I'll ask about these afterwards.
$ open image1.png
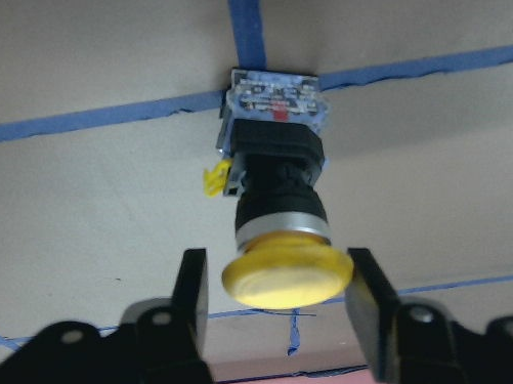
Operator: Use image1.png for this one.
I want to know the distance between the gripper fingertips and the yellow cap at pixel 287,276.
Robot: Around 3 centimeters
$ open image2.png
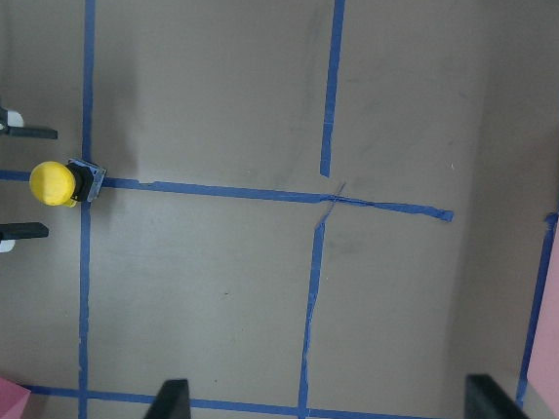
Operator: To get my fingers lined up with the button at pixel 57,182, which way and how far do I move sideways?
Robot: 21 centimeters left
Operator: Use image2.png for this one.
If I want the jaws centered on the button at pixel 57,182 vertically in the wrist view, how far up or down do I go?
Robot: 7 centimeters up
